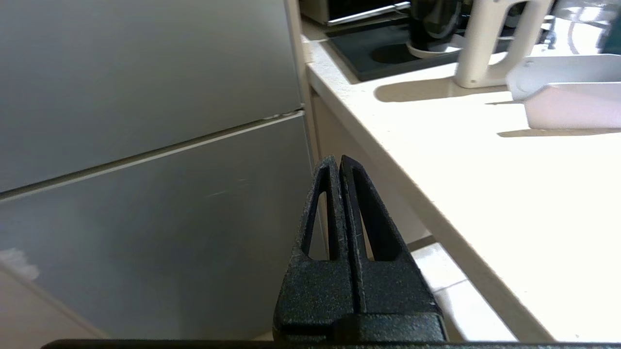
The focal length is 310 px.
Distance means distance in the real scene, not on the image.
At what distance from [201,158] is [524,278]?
20.48 inches

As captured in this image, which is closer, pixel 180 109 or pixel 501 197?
pixel 501 197

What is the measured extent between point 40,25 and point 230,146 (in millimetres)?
305

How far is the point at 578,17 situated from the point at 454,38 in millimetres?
188

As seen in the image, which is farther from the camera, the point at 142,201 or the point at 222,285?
the point at 222,285

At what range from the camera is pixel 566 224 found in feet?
0.94

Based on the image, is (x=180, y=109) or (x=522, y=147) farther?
(x=180, y=109)

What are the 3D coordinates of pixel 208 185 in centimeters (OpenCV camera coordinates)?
(-20.6, 2.3, 63.5)

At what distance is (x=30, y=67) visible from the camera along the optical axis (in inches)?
16.82

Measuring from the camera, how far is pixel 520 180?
33.2 cm

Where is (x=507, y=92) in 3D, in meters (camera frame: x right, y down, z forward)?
(0.288, -0.120, 0.465)

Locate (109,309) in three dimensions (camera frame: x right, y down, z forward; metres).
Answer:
(-0.483, 0.324, 0.753)

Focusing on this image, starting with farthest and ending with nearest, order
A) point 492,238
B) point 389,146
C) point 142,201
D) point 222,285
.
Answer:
point 222,285 > point 142,201 > point 389,146 > point 492,238

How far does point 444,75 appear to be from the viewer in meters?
0.53

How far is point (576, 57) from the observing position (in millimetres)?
397

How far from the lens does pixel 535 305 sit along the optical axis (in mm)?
234

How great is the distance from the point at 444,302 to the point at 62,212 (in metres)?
1.11

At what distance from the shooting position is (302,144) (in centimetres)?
65.4

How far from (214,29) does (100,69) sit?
0.17 meters

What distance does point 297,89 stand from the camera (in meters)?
0.58

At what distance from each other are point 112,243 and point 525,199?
70.9cm

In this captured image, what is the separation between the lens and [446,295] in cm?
111.1

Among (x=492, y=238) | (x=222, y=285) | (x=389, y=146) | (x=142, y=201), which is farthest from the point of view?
(x=222, y=285)
